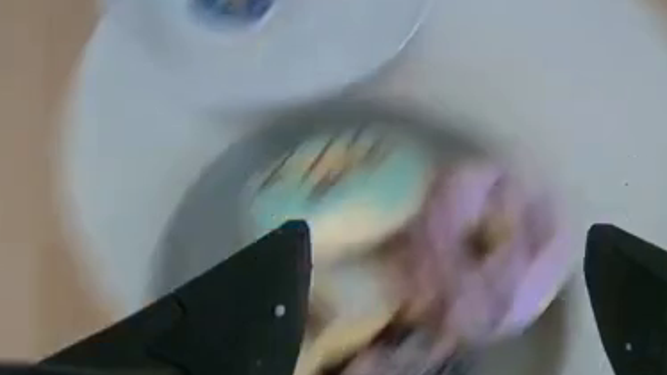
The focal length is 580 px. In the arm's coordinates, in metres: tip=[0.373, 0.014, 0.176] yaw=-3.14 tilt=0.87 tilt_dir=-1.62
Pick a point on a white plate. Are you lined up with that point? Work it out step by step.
White plate: pixel (337, 27)
Where the gripper would land if lowered vertically: (408, 371)
Error right in the image ≈ -0.039 m
Error up in the image ≈ 0.203 m
Image right, in the arm's axes = (cos(yaw), sin(yaw)) = (cos(-3.14), sin(-3.14)) = (-1.000, -0.002)
Image up, in the arm's axes = (-sin(yaw), cos(yaw)) = (0.002, -1.000)
Move = error right × image right + error up × image up = -0.039 × (-1.000, -0.002) + 0.203 × (0.002, -1.000) = (0.039, -0.203) m
New position = tip + move = (0.373, 0.014) + (0.039, -0.203) = (0.412, -0.189) m
Length of the move = √(0.039² + (-0.203)²) = 0.207 m
Lined up (within 0.02 m)? 0.207 ≥ 0.02, so no
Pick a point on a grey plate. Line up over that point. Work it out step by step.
Grey plate: pixel (519, 363)
Where the gripper would land if lowered vertically: (408, 371)
Error right in the image ≈ 0.054 m
Error up in the image ≈ 0.012 m
Image right, in the arm's axes = (cos(yaw), sin(yaw)) = (cos(-3.14), sin(-3.14)) = (-1.000, -0.002)
Image up, in the arm's axes = (-sin(yaw), cos(yaw)) = (0.002, -1.000)
Move = error right × image right + error up × image up = 0.054 × (-1.000, -0.002) + 0.012 × (0.002, -1.000) = (-0.054, -0.012) m
New position = tip + move = (0.373, 0.014) + (-0.054, -0.012) = (0.319, 0.002) m
Length of the move = √((-0.054)² + (-0.012)²) = 0.055 m
Lined up before moving (within 0.02 m)? 0.055 ≥ 0.02, so no
